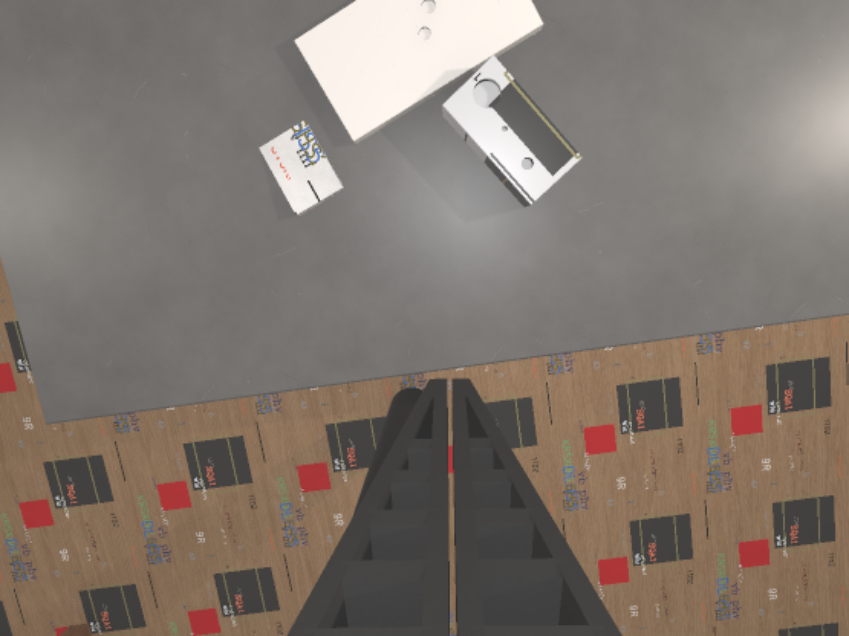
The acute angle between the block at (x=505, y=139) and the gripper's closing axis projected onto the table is 48 deg.
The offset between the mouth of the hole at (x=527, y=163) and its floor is 0.3 inches.
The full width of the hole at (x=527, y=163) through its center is 0.3 inches.
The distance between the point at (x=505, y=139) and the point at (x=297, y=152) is 6.2 inches.
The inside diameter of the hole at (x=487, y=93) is 0.8 inches.
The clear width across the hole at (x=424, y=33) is 0.4 inches.
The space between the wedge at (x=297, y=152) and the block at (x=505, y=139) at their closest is 3.6 inches.
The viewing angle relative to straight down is 10 deg.
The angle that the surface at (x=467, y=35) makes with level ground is 0 deg.
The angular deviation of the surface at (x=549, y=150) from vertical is 90 deg.
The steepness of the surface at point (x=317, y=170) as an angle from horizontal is 10 deg.
